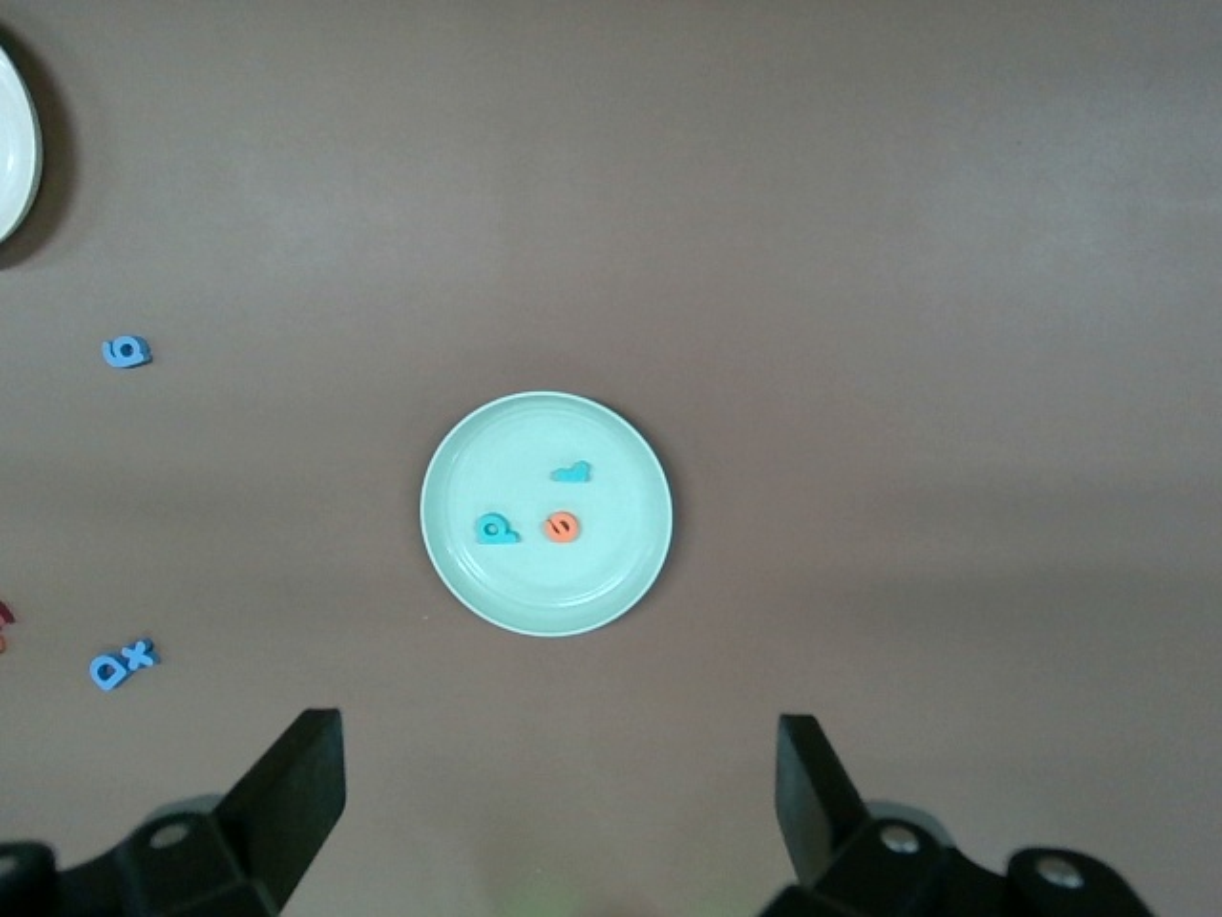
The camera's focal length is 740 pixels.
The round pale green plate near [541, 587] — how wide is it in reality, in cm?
approximately 19.9 centimetres
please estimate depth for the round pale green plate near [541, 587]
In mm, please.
approximately 612 millimetres
